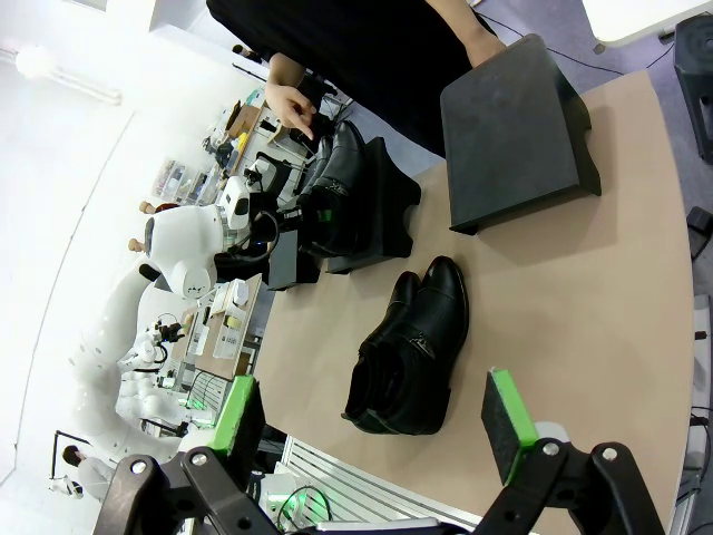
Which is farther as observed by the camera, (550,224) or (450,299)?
(450,299)

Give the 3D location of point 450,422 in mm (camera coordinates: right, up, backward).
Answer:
(128, -204, -522)

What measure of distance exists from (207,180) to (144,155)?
1118 millimetres

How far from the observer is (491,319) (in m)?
0.529

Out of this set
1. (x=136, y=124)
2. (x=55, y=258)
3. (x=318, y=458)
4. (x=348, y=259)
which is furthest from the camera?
(x=136, y=124)

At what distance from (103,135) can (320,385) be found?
6063 mm

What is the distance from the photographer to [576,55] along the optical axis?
166.5cm

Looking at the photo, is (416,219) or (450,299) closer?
(450,299)

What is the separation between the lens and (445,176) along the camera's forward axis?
0.743 meters

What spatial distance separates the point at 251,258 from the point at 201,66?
5.197 meters

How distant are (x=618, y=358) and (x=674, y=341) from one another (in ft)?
0.216

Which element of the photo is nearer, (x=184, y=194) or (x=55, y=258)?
(x=55, y=258)

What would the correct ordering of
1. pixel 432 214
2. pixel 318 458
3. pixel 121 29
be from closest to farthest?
pixel 432 214 < pixel 318 458 < pixel 121 29

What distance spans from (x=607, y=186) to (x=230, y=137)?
5.368 metres

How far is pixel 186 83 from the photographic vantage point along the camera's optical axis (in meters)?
4.890

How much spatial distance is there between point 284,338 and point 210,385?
1540 mm

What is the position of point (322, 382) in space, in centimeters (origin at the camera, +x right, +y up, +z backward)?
(-7.9, -23.5, -85.9)

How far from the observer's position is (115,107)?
5151 millimetres

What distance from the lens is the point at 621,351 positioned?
0.355m

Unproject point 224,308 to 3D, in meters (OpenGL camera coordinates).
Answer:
(-0.844, -0.204, -2.432)

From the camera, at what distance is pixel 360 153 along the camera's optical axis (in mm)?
767

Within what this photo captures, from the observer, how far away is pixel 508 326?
19.74 inches

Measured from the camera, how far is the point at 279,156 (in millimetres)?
5409
